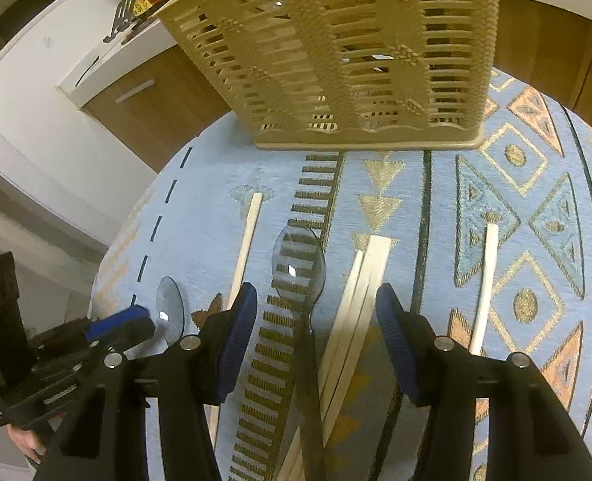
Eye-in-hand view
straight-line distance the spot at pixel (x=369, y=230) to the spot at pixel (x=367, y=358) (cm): 8
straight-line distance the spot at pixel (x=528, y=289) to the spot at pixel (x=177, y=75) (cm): 53
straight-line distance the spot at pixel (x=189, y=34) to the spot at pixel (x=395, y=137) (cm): 15
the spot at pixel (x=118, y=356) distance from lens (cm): 7
